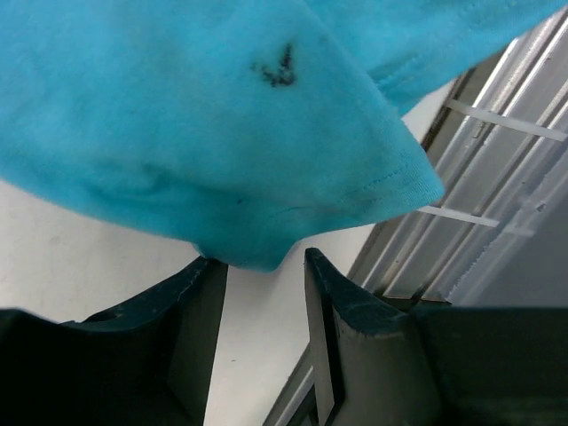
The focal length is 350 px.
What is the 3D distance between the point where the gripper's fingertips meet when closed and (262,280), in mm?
25

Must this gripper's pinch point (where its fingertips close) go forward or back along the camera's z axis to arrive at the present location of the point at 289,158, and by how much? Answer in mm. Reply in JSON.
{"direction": "back", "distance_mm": 23}

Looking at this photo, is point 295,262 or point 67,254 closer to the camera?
point 67,254

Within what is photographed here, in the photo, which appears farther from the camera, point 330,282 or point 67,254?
point 67,254

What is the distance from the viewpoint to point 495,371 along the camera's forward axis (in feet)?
0.101

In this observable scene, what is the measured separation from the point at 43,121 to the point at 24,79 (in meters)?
0.012

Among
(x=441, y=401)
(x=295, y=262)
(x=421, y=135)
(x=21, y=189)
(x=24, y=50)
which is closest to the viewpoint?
(x=441, y=401)

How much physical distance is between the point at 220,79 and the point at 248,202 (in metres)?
0.047

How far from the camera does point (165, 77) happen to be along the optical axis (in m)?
0.105

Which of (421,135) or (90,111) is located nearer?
(90,111)

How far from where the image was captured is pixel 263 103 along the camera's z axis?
11.5 cm

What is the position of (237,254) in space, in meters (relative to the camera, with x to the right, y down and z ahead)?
(-0.017, 0.016, 0.147)

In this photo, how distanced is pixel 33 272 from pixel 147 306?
3.33 inches

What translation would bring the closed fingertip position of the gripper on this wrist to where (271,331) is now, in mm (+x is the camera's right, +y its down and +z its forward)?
(2, 48, 45)

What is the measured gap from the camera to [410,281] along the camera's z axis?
20.3 cm

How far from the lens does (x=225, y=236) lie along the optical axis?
14.1cm

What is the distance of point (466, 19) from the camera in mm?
113

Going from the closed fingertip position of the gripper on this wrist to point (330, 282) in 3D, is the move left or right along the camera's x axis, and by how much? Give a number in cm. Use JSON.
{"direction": "right", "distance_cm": 2.1}

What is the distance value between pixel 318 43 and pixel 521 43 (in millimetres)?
87

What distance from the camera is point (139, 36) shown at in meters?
0.098

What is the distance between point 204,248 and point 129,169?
43 millimetres

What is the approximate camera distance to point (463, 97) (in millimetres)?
142

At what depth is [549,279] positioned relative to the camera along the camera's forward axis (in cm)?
23.5

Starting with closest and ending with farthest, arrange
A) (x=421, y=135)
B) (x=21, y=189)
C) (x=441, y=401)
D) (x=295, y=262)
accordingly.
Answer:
(x=441, y=401) < (x=21, y=189) < (x=421, y=135) < (x=295, y=262)

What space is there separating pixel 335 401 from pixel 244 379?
0.163 metres

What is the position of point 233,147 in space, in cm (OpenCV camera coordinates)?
(-1.5, -2.4, 12.0)

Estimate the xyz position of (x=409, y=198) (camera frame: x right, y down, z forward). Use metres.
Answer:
(0.053, -0.007, 0.138)
